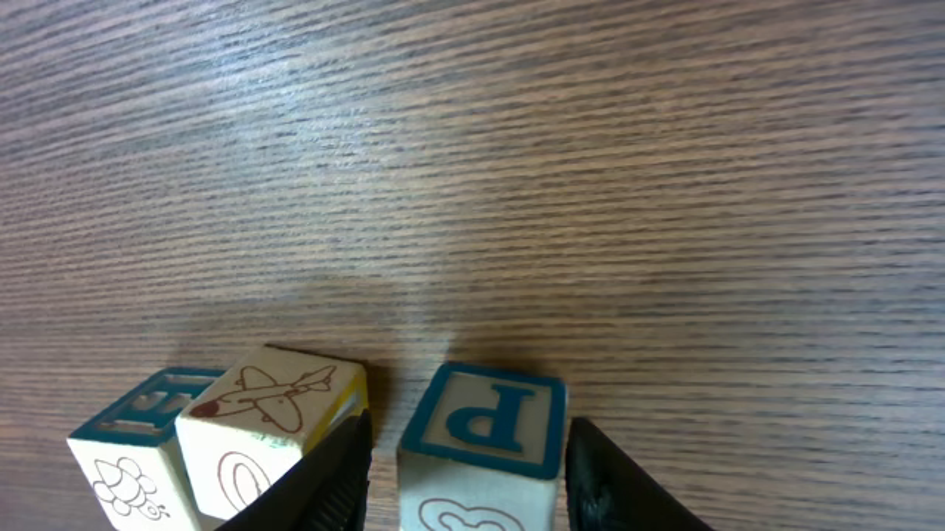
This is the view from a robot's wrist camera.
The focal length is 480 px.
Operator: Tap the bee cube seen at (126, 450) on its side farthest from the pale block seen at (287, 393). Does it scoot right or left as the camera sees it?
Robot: Right
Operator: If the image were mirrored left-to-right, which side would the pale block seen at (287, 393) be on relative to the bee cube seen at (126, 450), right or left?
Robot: Left
